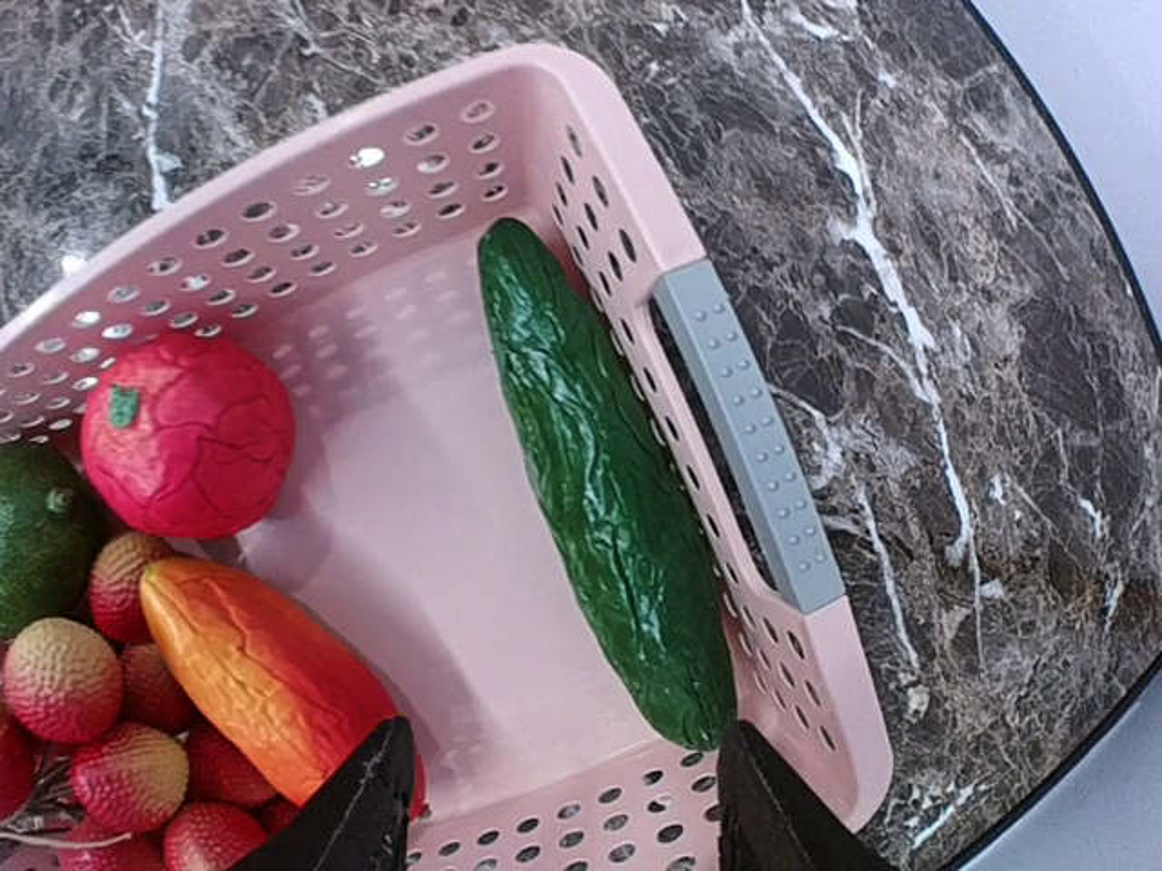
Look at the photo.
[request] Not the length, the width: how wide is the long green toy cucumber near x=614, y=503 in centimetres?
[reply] approximately 3.9 cm
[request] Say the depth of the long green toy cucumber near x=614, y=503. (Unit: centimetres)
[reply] approximately 16.7 cm
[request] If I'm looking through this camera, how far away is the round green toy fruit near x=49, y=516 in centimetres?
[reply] approximately 14.6 cm
